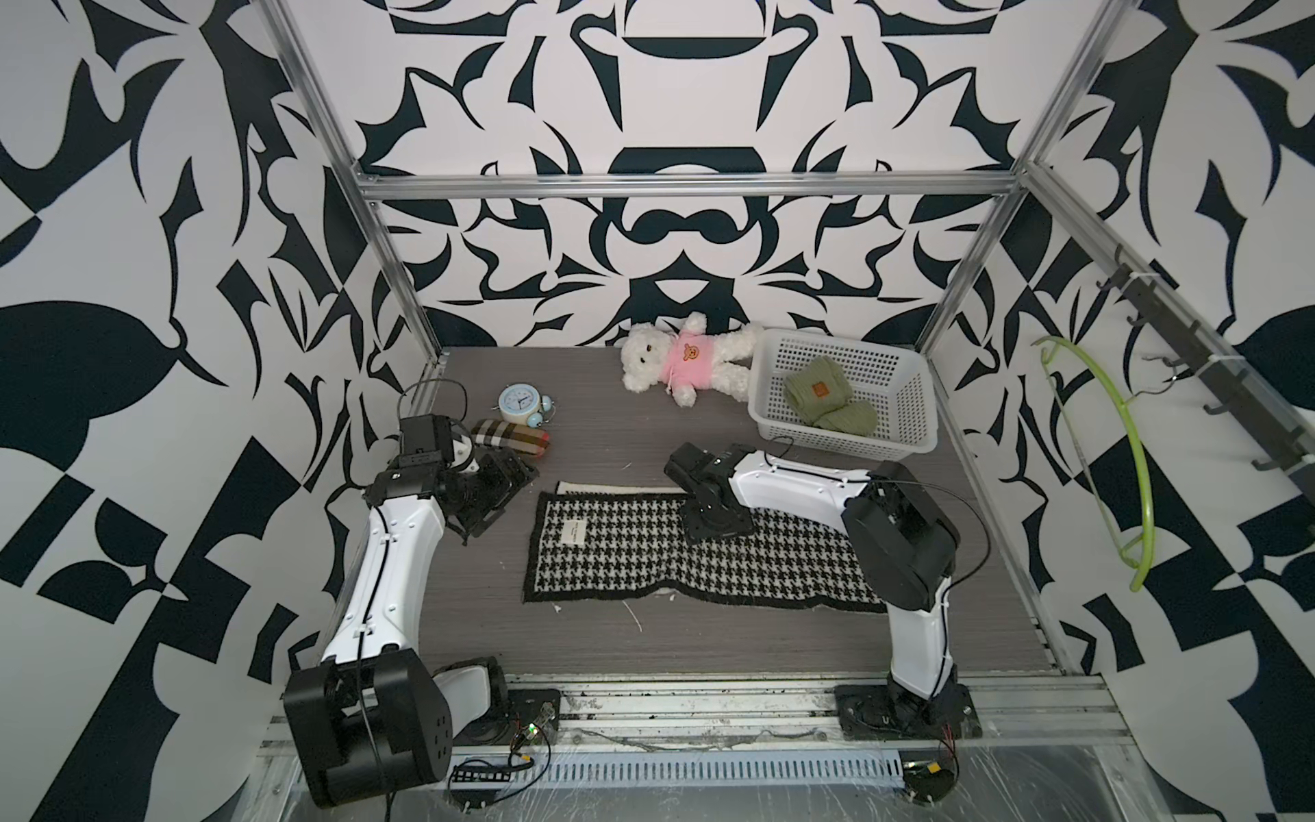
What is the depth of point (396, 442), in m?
1.116
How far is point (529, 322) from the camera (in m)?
1.197
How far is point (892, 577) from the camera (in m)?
0.510
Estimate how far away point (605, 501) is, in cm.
96.5
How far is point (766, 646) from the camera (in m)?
0.818
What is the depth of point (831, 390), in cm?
104.5
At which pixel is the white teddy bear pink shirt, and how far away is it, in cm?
(689, 359), 109.3 cm
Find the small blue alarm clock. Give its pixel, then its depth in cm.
(517, 402), 106.5 cm
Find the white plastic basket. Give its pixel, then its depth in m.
(868, 398), 1.126 m
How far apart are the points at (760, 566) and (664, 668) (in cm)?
22.6
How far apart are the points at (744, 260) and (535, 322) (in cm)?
49.3
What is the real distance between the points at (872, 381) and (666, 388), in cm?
45.3
